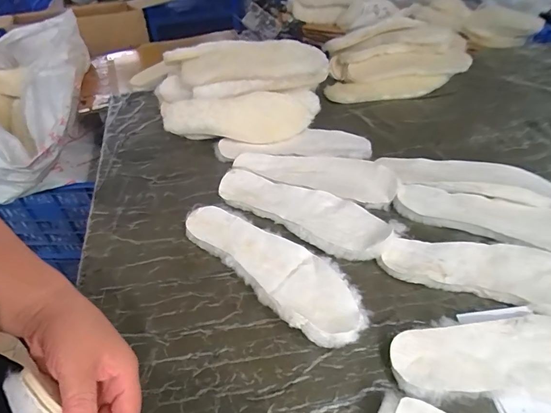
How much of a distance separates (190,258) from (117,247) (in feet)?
0.36

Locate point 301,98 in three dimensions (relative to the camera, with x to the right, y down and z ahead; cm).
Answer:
(4.8, -20.8, 68.5)

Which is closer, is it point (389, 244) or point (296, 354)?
point (296, 354)

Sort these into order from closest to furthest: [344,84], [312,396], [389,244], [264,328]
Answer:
[312,396]
[264,328]
[389,244]
[344,84]

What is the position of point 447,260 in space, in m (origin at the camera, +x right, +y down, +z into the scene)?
(0.224, 0.071, 0.480)

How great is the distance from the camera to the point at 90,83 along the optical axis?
0.91 m

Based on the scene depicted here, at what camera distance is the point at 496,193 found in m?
0.56

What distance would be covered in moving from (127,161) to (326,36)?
0.64m

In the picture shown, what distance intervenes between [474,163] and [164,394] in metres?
0.58

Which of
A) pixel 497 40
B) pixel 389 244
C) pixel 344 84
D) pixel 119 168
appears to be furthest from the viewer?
pixel 497 40

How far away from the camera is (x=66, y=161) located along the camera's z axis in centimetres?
90.0

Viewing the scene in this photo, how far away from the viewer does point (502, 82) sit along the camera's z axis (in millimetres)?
857

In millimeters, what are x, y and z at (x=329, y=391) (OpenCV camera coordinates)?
(55, 194, 376)

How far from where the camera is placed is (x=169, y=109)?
68.1 cm

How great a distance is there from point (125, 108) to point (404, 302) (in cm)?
68.8

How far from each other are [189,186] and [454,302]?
1.395ft

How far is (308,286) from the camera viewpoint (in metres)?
0.45

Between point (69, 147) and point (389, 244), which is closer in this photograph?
point (389, 244)

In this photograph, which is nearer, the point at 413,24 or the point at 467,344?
the point at 467,344

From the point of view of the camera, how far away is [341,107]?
0.79 metres

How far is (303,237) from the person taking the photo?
0.51m

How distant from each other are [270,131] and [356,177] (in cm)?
18.5

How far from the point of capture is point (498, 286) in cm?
46.1
